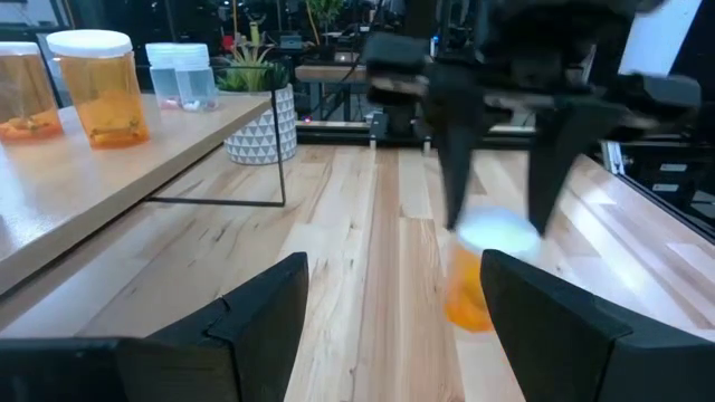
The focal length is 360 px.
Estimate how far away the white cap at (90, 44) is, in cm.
23.0
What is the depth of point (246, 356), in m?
0.065
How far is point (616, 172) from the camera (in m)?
0.607
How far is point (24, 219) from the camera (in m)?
0.164
